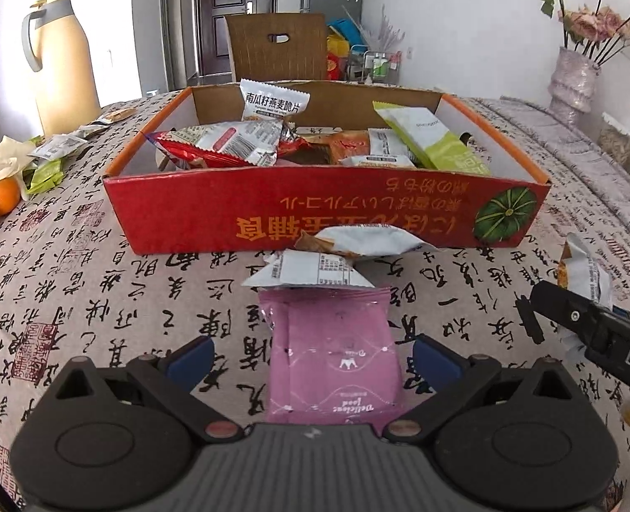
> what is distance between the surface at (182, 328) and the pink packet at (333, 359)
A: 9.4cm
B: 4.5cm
A
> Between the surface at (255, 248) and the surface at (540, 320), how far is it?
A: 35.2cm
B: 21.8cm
B
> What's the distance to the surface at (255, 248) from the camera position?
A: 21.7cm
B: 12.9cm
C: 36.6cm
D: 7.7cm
A
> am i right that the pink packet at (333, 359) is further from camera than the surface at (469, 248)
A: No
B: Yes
A
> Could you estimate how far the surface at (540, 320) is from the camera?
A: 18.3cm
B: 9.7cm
A
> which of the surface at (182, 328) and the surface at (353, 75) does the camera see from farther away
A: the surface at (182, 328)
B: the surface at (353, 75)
B
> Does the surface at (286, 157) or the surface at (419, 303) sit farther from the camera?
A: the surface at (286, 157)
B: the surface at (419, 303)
A
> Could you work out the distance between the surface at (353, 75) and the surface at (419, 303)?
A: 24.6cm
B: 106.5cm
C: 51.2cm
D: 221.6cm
D
